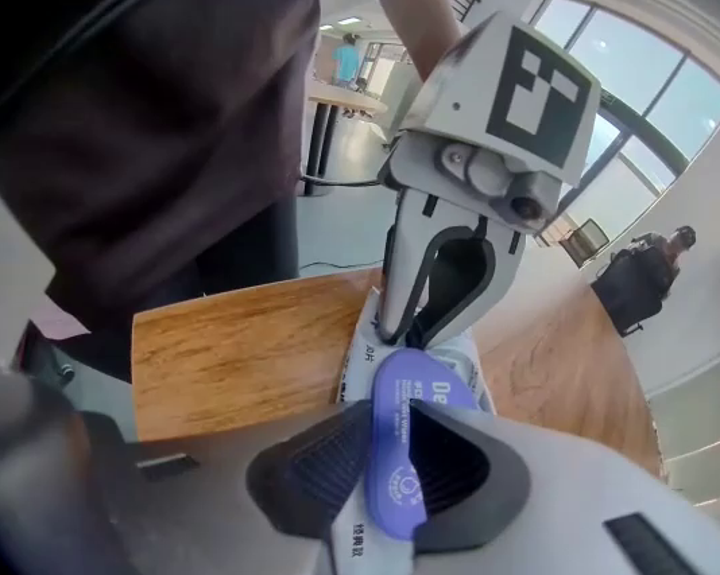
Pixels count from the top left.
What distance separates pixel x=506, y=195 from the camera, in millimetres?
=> 90 millimetres
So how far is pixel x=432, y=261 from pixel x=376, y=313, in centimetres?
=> 6.3 centimetres
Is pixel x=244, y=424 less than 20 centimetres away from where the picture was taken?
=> Yes
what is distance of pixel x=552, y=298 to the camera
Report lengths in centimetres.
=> 29.2 centimetres
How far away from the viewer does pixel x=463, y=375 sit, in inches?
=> 5.4 inches
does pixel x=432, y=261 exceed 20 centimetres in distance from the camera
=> No
